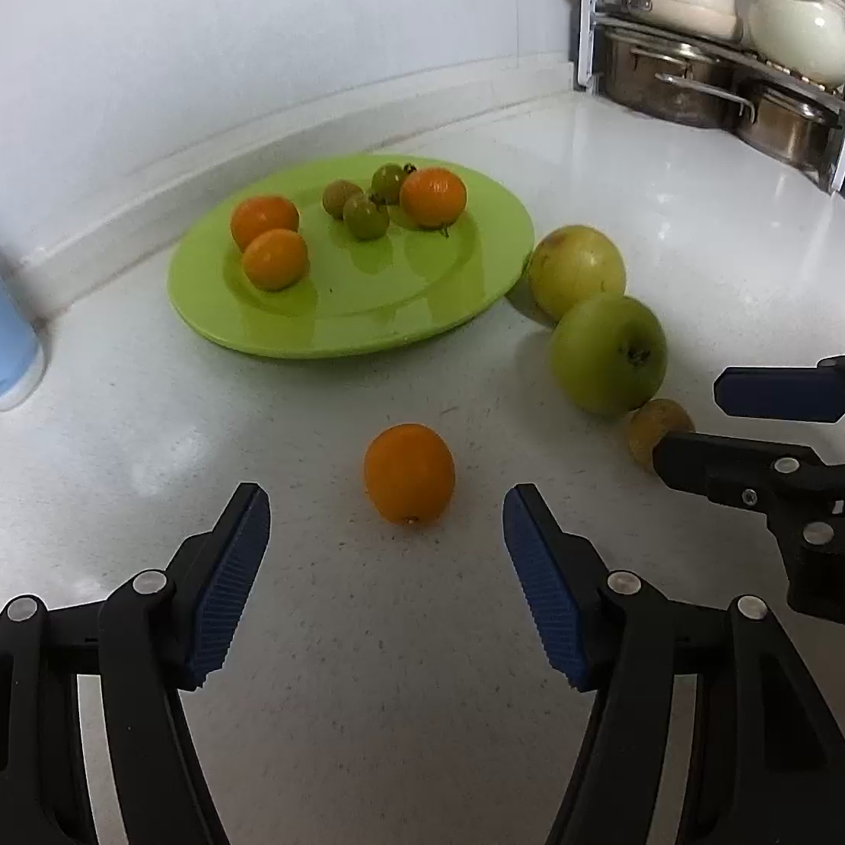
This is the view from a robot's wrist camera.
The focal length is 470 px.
A gripper closing on the orange at (410,465) needs an opening of about 1.2 inches.
Of the green plate at (406,286) and the orange at (410,465), the shallower in depth is the orange.
